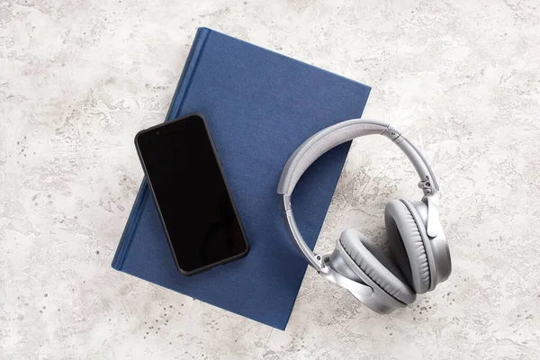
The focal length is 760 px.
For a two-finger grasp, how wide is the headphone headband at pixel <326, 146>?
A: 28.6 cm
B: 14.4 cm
B
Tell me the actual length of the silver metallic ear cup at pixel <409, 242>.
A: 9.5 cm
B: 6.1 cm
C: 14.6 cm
A
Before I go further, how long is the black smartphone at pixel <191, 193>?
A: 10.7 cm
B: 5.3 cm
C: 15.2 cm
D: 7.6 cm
C
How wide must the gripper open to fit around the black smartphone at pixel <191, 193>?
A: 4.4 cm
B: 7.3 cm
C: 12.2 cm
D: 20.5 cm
B
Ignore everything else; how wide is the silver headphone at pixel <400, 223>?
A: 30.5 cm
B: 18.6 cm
B
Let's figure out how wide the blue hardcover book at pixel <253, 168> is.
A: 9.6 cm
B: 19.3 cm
B
